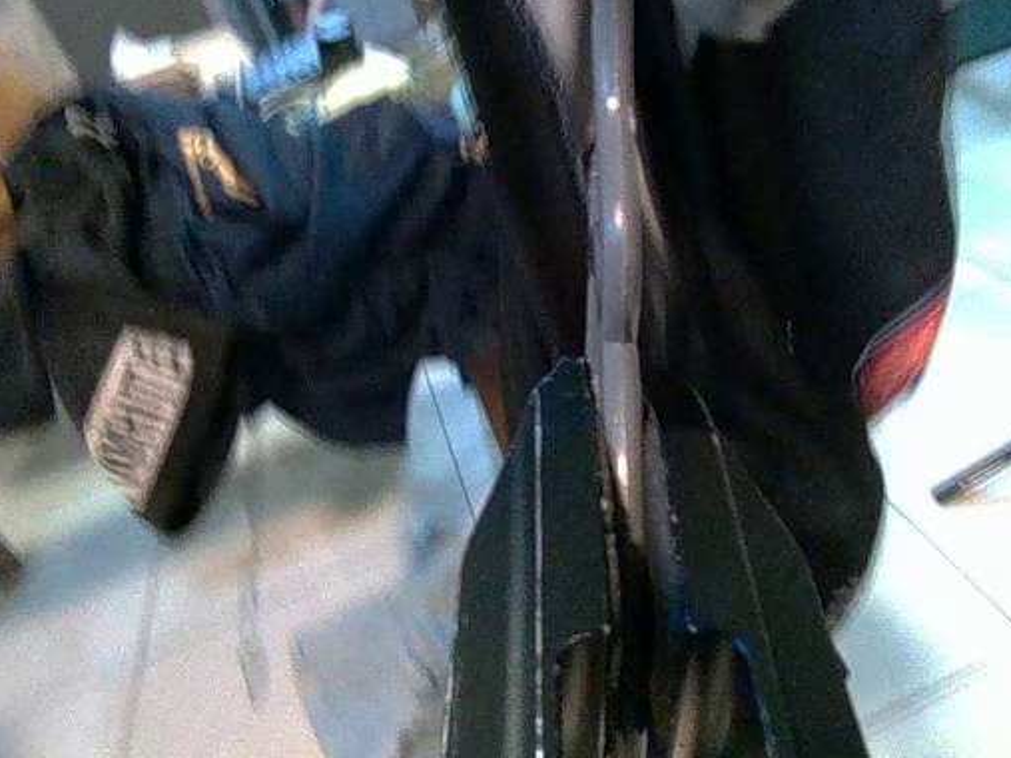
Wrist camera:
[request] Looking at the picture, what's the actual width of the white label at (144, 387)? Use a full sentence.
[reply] The physical width of the white label at (144, 387) comes out to 0.065 metres.
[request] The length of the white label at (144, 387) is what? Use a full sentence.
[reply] The longest visible dimension of the white label at (144, 387) is 0.120 metres.
